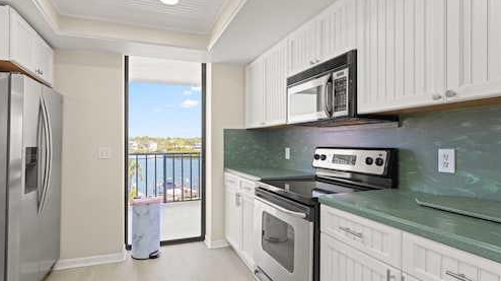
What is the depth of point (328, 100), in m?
2.018
